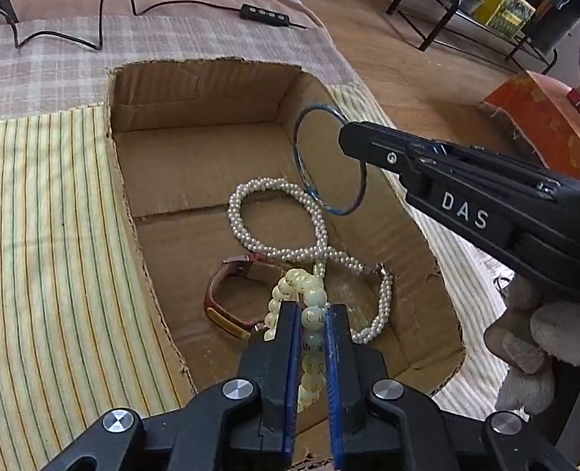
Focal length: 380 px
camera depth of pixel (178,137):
0.285 m
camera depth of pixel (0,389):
0.154 m
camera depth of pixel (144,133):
0.273 m
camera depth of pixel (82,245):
0.217 m
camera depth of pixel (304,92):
0.308 m
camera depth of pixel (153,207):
0.247 m
